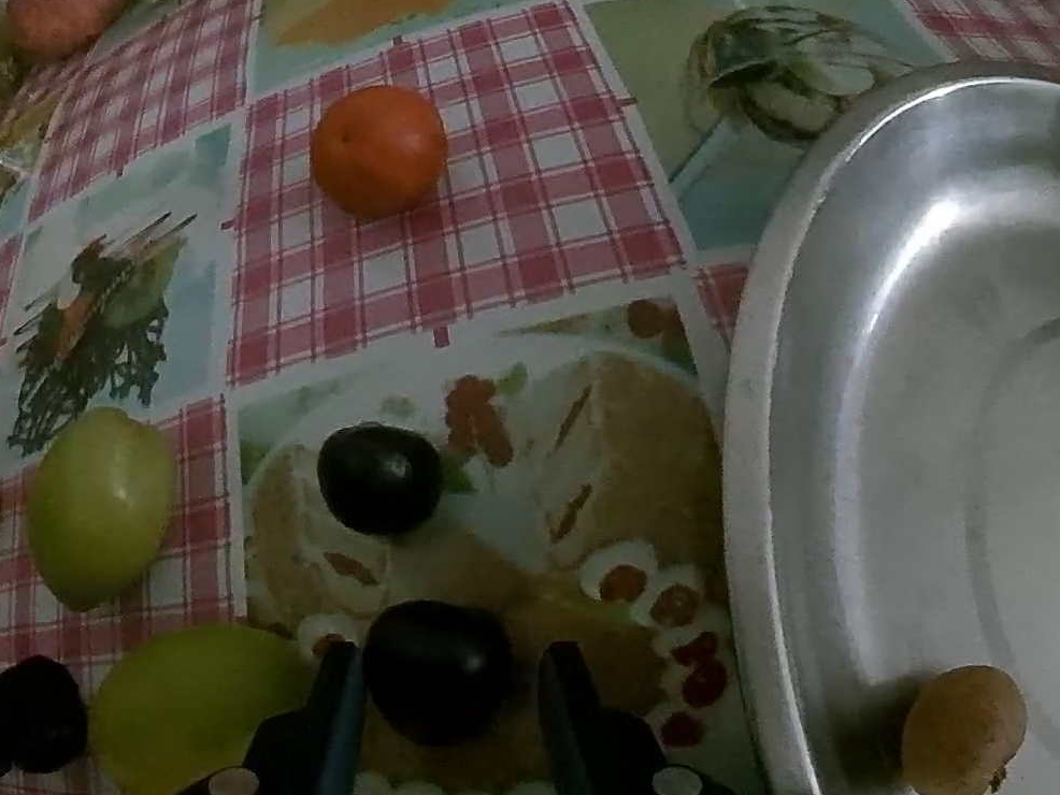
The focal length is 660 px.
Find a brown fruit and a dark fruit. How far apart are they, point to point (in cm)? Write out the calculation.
Brown fruit: at (964, 731), depth ≈ 8.1 cm
Dark fruit: at (380, 474), depth ≈ 13.0 cm
Gap in the image plane ≈ 11.1 cm
Depth gap = 13.0 − 8.1 = 4.9 cm
Distance = √(gap in the image plane² + depth gap²) = √(11.1² + 4.9²) = 12.1 cm
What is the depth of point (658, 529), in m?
0.129
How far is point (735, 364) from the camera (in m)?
0.100
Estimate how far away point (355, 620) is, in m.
0.144
